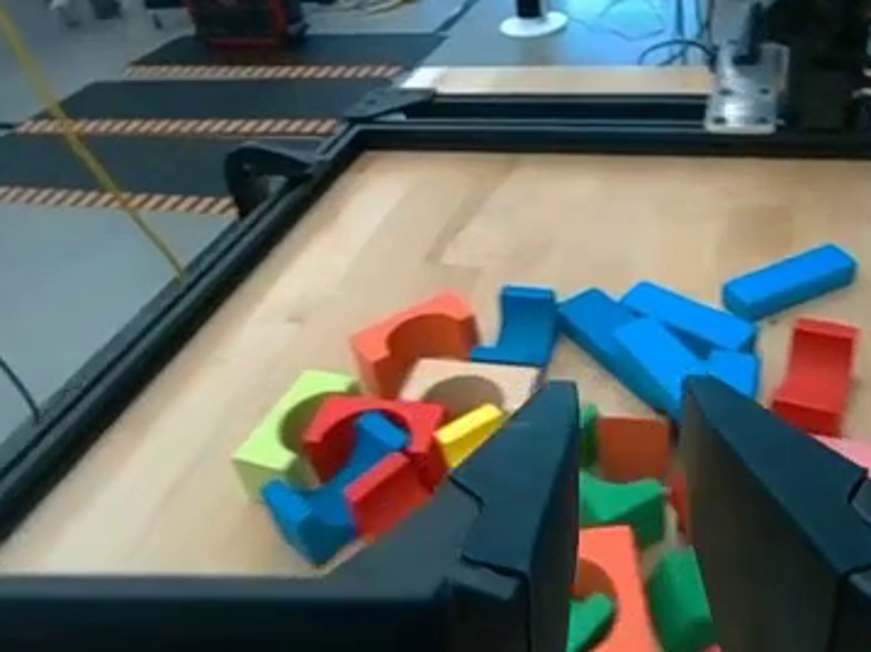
Right or left: which way to slide the gripper toward the green block at (677, 594)?
[A] right [B] left

A

Compute the depth of the plain wooden block at (456, 383) in camera coordinates.
[A] 79 centimeters [B] 37 centimeters [C] 18 centimeters

B

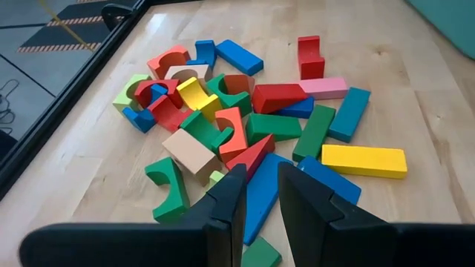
Right or left: which way to slide the gripper toward the yellow bar at (358, 160)?
[A] right [B] left

A

Compute the depth of the plain wooden block at (195, 156) in camera coordinates.
[A] 15 centimeters [B] 25 centimeters

B

